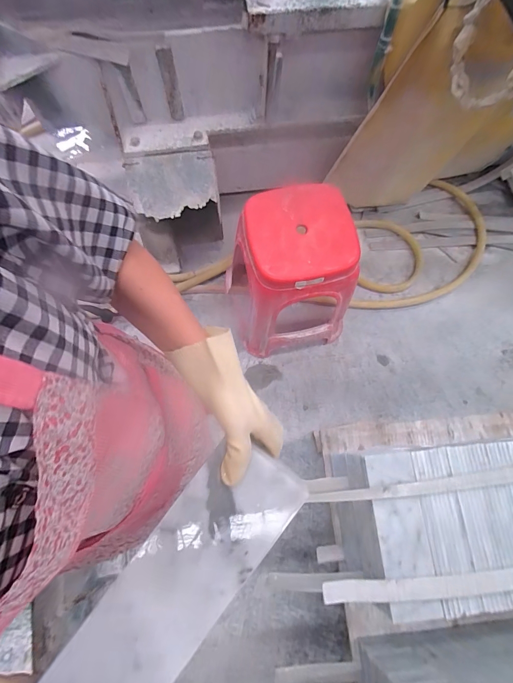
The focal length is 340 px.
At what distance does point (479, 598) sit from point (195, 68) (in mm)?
1491

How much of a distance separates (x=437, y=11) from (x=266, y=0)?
0.39m

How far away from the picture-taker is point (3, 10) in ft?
2.69

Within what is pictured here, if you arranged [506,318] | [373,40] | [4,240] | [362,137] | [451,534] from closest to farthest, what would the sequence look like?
[4,240], [451,534], [373,40], [362,137], [506,318]

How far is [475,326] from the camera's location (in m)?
1.33

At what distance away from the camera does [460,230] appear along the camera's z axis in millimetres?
1439

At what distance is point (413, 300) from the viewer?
1.37 m

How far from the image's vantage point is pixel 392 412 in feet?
4.04

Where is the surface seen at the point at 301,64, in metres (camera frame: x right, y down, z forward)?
(0.133, -0.822, 0.997)

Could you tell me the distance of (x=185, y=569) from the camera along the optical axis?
0.33m

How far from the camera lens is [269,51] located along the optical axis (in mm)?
879

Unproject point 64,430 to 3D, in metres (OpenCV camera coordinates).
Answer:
(-0.123, 0.057, 0.216)

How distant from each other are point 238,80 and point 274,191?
1.280ft

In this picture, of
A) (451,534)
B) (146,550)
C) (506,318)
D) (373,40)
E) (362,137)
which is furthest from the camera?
(506,318)

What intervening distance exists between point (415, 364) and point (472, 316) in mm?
319

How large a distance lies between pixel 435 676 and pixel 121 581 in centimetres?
71.7

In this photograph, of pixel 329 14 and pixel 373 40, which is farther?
pixel 373 40

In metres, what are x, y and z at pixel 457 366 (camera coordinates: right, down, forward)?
(0.776, 0.097, 1.294)

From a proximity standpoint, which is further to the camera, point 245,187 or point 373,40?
point 245,187

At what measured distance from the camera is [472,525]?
0.69 metres

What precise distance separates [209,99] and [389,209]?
0.86 metres

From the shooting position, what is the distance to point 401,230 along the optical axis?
145.6 cm

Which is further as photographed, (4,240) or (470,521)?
(470,521)
